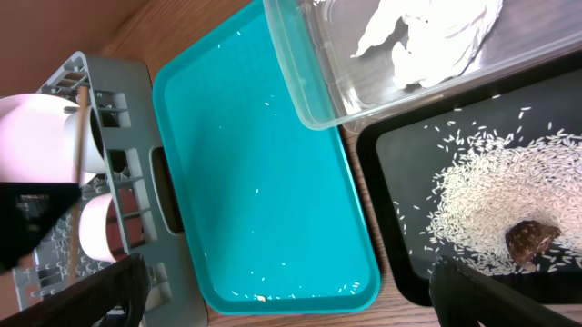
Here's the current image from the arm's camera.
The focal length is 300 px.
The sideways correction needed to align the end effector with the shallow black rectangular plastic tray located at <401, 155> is 12.1 cm to the right.
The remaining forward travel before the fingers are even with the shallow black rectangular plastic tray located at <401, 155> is 22.4 cm.
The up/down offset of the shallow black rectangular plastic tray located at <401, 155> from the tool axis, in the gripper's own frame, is 5.6 cm down.
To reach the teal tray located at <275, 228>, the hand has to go left.
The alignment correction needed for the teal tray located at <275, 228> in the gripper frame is 1.9 cm to the left and 18.4 cm down.
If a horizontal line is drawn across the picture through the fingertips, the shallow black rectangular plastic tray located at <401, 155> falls above it.
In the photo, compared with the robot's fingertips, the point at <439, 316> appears lower.
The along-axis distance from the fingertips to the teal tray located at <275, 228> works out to 26.4 cm.
